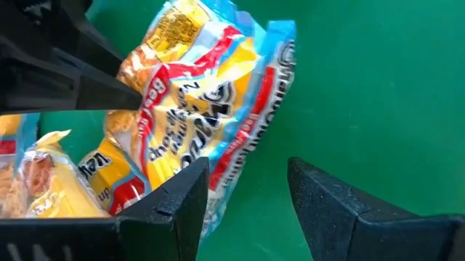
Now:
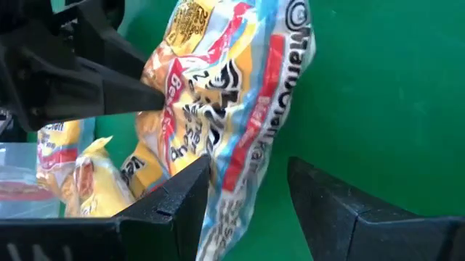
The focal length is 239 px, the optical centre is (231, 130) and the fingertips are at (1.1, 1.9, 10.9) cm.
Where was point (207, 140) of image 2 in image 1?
[192, 144]
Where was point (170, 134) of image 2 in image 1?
[148, 135]
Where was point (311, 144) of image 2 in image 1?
[278, 151]
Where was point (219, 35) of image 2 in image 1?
[207, 50]
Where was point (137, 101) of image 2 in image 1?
[114, 99]
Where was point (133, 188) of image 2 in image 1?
[94, 186]
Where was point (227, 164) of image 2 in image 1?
[213, 166]
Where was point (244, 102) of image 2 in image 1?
[236, 116]
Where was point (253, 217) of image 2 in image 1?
[225, 213]
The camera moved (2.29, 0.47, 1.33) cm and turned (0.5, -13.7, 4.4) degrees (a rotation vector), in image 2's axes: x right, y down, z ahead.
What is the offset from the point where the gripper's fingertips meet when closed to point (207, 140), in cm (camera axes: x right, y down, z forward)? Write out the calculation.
Match in image 1: (192, 144)
Lens distortion: small
With the camera's turn undone = (192, 144) rotated by (-0.5, 13.7, -4.4) degrees = (251, 147)
Disparity in x = 251 - 207 = 44 px
Pixels from centre = 251 - 231 = 20 px
Depth = (focal length · move right - pixels from centre · move ahead) / disparity = (239 · 2.29 - 20 · 1.33) / 44 = (547.31 - 26.6) / 44 = 520.71 / 44 = 11.8 cm
Right of the camera = (x - centre x) · depth / focal length = (207 - 231) · 11.8 / 239 = -1.2 cm
Down from the camera = (y - centre y) · depth / focal length = (140 - 130) · 11.8 / 239 = 0.5 cm
Offset = (right, down, depth) - fingertips = (-1.2, 0.5, 11.8) - (1.1, 1.9, 10.9) = (-2.3, -1.4, 0.9) cm
Between the fingers? maybe
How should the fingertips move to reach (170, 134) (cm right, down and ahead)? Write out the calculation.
Match in image 1: (148, 135)
Lens distortion: small
With the camera's turn undone = (148, 135) rotated by (-0.5, 13.7, -4.4) degrees = (209, 141)
Disparity in x = 209 - 170 = 39 px
Pixels from centre = 209 - 231 = -22 px
Depth = (focal length · move right - pixels from centre · move ahead) / disparity = (239 · 2.29 - (-22) · 1.33) / 39 = (547.31 - (-29.26)) / 39 = 576.57 / 39 = 14.8 cm
Right of the camera = (x - centre x) · depth / focal length = (170 - 231) · 14.8 / 239 = -3.8 cm
Down from the camera = (y - centre y) · depth / focal length = (134 - 130) · 14.8 / 239 = 0.2 cm
Offset = (right, down, depth) - fingertips = (-3.8, 0.2, 14.8) - (1.1, 1.9, 10.9) = (-4.9, -1.7, 3.9) cm
Between the fingers? no
